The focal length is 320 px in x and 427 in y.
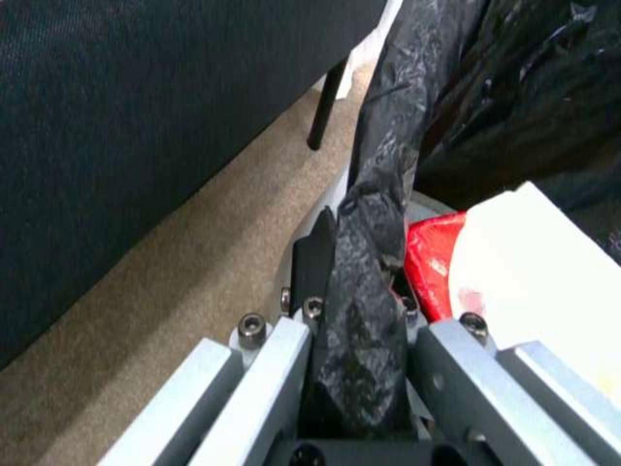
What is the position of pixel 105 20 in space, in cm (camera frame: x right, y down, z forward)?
(-8.7, -6.7, 13.5)

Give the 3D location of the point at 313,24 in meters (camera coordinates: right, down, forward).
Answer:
(0.004, -0.138, 0.284)

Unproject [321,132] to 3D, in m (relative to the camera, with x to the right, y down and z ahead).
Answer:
(0.022, -0.126, 0.552)

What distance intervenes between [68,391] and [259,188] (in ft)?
1.01

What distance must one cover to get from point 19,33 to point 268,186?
40.4 cm

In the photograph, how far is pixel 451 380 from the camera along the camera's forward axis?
0.08 meters

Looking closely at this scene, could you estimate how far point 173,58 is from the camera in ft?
0.57

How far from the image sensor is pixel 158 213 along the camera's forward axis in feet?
0.79

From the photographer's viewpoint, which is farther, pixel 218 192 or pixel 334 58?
pixel 218 192

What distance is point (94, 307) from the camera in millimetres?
380

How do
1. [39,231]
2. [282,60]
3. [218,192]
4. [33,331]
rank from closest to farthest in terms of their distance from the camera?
[39,231] < [33,331] < [282,60] < [218,192]

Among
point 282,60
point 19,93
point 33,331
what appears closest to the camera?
point 19,93

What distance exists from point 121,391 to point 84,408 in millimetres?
36

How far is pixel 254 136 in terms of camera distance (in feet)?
0.99

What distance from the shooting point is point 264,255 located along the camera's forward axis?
1.535 feet

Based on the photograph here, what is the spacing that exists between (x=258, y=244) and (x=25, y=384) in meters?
0.29

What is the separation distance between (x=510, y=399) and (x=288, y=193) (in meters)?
0.47

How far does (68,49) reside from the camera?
0.13m

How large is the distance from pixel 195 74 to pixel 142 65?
0.04m

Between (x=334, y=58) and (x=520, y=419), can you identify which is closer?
(x=520, y=419)

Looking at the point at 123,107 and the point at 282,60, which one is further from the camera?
the point at 282,60

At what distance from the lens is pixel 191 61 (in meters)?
0.19

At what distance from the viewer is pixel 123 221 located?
8.33 inches
